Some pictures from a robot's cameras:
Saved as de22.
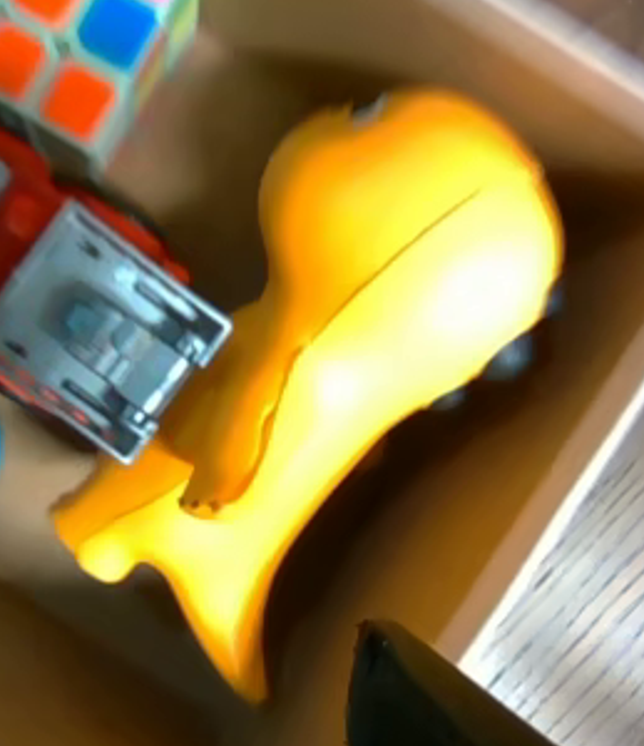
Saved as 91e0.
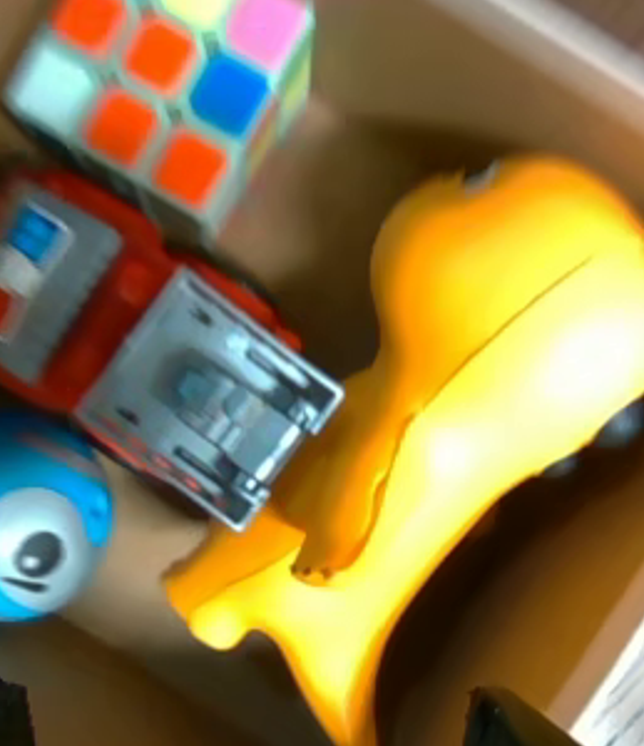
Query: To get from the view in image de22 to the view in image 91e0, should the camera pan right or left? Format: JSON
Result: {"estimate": "left"}
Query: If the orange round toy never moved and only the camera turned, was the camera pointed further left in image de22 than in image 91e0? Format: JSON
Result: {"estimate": "no"}
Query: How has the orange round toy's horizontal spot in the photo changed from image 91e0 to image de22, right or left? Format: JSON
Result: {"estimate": "left"}
